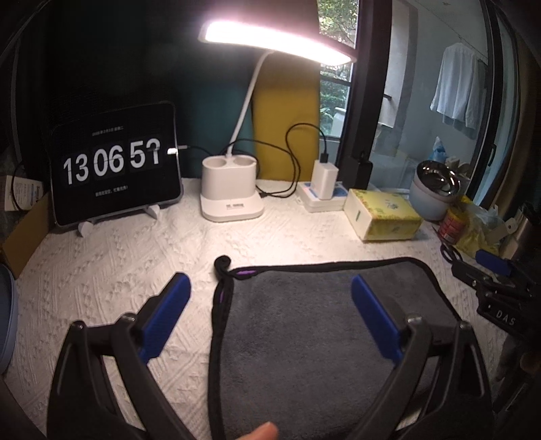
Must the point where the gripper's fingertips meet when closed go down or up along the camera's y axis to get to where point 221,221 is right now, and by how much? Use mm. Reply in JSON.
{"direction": "up", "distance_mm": 31}

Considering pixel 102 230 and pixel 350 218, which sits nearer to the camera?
pixel 102 230

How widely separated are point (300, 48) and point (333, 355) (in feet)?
0.96

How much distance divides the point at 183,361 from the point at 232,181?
10.50 inches

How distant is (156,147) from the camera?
294 millimetres

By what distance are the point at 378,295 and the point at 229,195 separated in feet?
0.95

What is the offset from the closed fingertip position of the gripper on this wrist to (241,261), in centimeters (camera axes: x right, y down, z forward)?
(-3.3, 1.8, 12.3)

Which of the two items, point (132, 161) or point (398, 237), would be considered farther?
point (398, 237)

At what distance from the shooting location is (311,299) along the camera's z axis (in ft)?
0.68

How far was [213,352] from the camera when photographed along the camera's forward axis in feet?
0.47

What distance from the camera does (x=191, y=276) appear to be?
22.3 centimetres

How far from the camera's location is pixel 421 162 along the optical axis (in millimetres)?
376

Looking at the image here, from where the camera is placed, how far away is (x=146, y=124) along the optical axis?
0.918 ft

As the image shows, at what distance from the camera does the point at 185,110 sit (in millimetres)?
306

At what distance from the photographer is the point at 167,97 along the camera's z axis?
0.29 metres

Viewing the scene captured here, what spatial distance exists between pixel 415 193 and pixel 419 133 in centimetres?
218.4

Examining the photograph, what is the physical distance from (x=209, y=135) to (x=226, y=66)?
12.6cm

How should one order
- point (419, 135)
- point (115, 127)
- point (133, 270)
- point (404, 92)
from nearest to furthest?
point (133, 270) → point (115, 127) → point (404, 92) → point (419, 135)

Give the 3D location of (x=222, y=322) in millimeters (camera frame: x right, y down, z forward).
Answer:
(-42, 94, 168)

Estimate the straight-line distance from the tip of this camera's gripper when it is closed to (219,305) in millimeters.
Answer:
87

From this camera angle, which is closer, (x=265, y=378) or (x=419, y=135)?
(x=265, y=378)

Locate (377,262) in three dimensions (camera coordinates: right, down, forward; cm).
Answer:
(15.4, 6.2, 26.1)

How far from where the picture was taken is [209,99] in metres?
0.29

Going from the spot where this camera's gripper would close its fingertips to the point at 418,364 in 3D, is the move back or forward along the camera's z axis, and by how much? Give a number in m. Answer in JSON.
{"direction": "back", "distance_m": 0.089}

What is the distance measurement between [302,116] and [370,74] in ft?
0.90

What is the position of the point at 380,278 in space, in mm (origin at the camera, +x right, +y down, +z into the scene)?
(145, 77, 234)

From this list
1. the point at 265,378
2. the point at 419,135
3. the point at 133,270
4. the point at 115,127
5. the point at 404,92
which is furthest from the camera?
the point at 419,135
